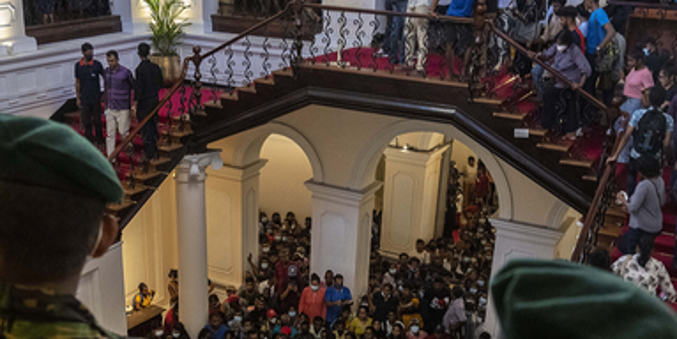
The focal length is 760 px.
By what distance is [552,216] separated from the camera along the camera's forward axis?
37.0 feet

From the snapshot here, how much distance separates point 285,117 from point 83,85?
366 cm

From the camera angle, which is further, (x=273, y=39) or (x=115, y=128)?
(x=273, y=39)

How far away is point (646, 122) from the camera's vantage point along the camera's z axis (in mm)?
6744

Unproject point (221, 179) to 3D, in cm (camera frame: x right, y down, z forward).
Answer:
(-210, 18, 1365)

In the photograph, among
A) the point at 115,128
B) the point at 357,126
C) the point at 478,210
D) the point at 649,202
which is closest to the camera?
the point at 649,202

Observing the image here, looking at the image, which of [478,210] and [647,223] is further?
[478,210]

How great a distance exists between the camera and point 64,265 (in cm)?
136

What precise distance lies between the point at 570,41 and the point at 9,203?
24.3 ft

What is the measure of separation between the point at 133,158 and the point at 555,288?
977cm

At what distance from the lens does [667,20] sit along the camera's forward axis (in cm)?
1238

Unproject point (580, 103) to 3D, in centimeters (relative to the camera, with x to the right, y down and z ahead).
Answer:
(279, -76, 872)

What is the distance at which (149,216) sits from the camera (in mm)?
13943

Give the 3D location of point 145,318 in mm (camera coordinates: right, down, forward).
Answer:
(-3389, 2629, 13272)

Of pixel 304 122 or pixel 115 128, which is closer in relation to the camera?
pixel 115 128

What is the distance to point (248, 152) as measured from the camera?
13558 millimetres

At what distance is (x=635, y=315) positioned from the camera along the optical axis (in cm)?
104

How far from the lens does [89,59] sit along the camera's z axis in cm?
976

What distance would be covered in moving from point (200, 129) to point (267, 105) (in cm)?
116

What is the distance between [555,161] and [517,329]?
7.76m

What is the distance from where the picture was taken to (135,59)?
13.7 metres

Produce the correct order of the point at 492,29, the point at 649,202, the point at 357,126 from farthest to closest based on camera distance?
1. the point at 357,126
2. the point at 492,29
3. the point at 649,202

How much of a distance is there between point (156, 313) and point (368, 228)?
13.7ft
